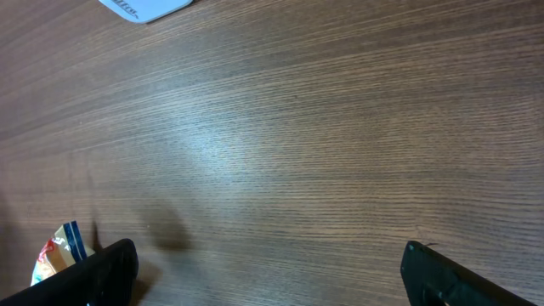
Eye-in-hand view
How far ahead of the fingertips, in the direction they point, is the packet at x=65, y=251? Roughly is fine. 0.16 metres
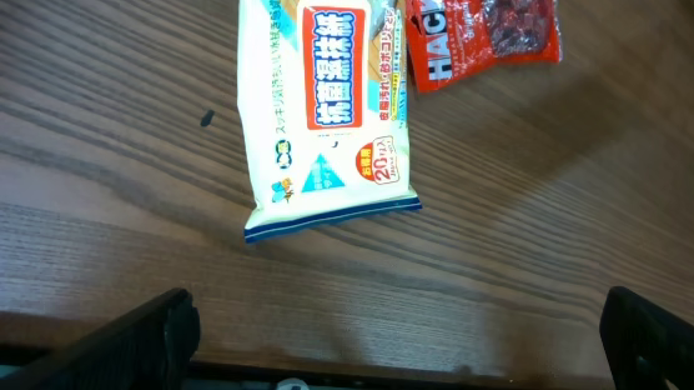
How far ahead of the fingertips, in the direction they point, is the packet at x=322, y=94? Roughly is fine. 0.20 metres
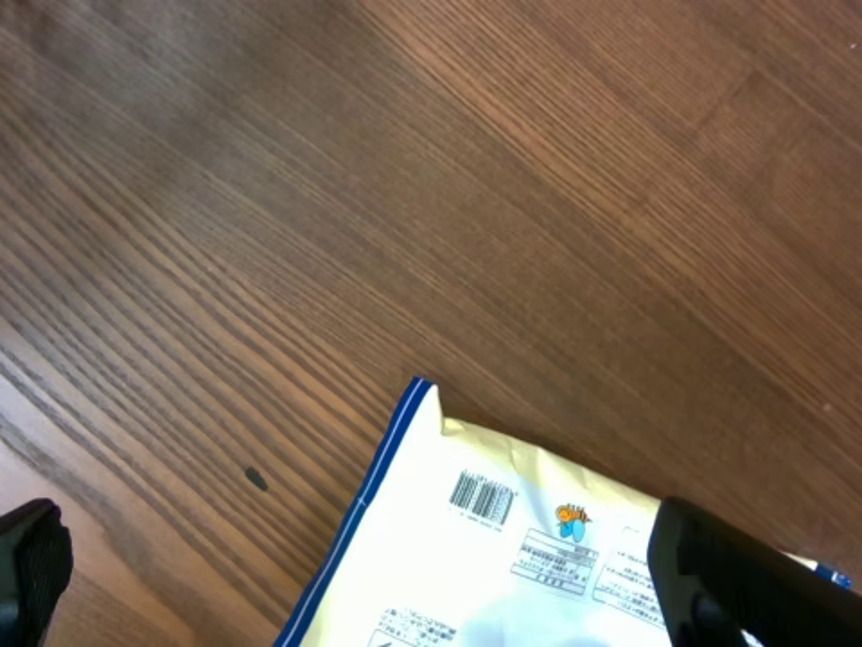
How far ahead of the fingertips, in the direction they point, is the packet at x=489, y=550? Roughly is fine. 0.11 metres
